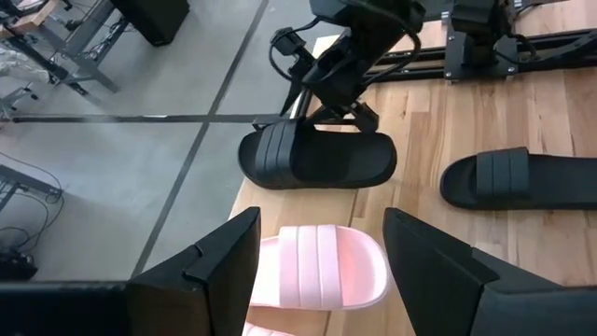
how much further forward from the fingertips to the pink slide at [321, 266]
I'd say 18.8 cm.

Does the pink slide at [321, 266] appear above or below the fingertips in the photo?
The pink slide at [321, 266] appears below the fingertips in the photo.

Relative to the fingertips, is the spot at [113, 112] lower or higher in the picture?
The spot at [113, 112] is higher in the picture.

